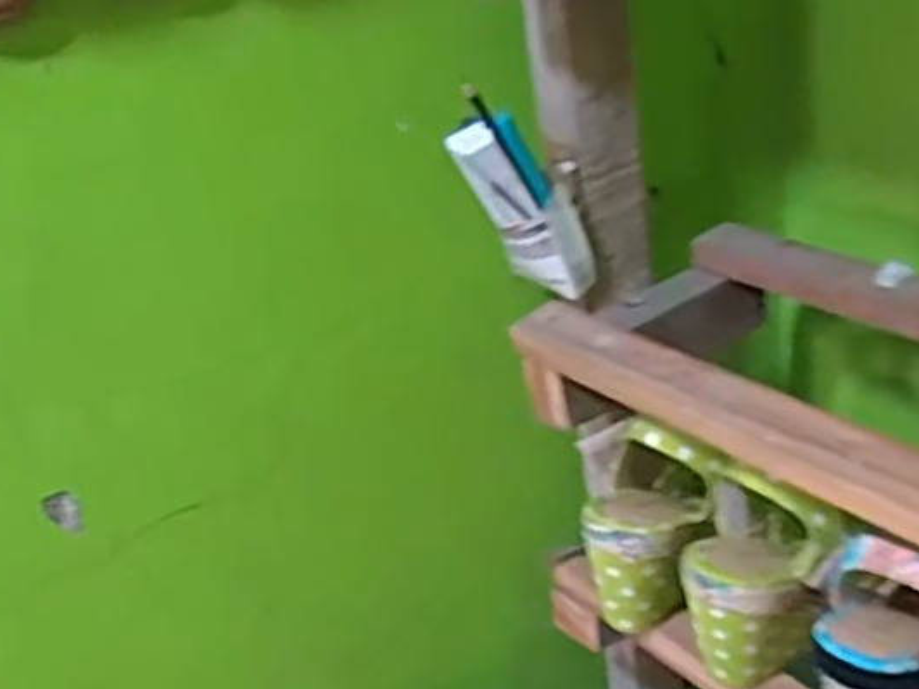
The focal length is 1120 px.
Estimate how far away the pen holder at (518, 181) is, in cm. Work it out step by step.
Edge pixels: (462, 87), (580, 300)
Real span ≈ 15.2 cm
Apparent span = √((580 − 462)² + (300 − 87)²) = 244 px
Distance from the camera = focal length × real span / apparent span = 1120 × 15.2 / 244 = 69.8 cm
